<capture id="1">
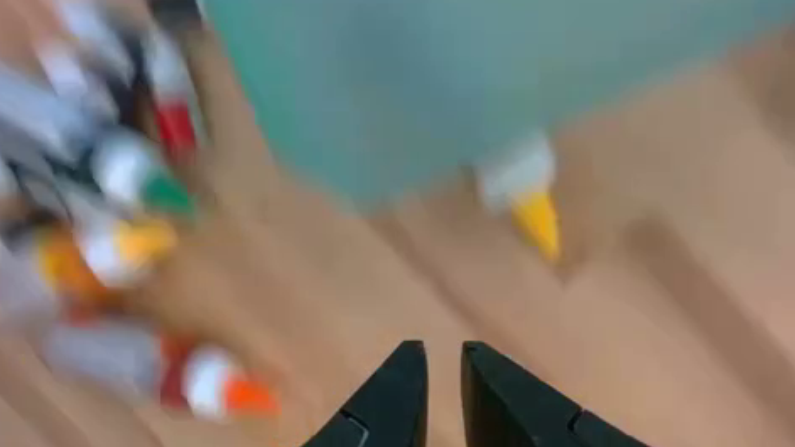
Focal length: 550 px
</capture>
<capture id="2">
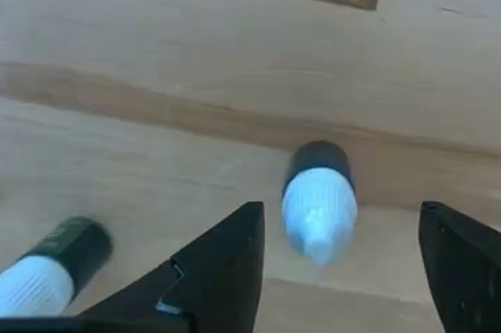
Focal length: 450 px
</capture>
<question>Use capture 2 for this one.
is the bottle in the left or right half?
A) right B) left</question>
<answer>B</answer>
